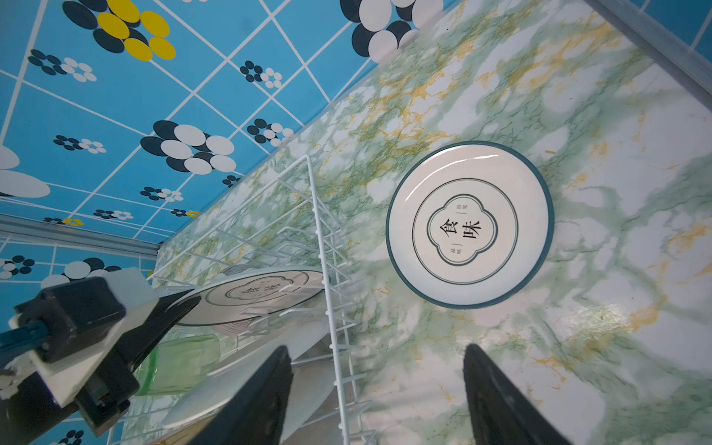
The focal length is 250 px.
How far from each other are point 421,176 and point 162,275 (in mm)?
805

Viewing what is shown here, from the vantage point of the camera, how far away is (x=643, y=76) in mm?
238

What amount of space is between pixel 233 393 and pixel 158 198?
819mm

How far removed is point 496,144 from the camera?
273 mm

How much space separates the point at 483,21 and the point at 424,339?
16.27 inches

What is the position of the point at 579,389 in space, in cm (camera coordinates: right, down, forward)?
(16.4, 13.3, 20.2)

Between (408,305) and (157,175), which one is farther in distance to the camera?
(157,175)

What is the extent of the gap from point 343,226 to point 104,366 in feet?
0.89

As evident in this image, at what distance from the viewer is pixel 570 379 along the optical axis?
0.676 ft

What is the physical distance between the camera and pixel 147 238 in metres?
0.79

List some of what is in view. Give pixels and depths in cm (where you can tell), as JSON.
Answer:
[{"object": "matching plate", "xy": [470, 226], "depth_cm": 27.5}, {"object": "white wire dish rack", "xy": [316, 215]}]

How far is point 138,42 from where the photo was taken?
1.277 feet

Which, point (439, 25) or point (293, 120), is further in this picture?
point (293, 120)

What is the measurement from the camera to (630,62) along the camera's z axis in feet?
0.81

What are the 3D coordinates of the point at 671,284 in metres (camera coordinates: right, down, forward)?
(0.227, 0.050, 0.191)

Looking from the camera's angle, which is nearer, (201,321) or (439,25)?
(201,321)

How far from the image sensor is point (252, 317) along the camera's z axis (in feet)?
1.24

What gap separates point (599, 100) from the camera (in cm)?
25.2
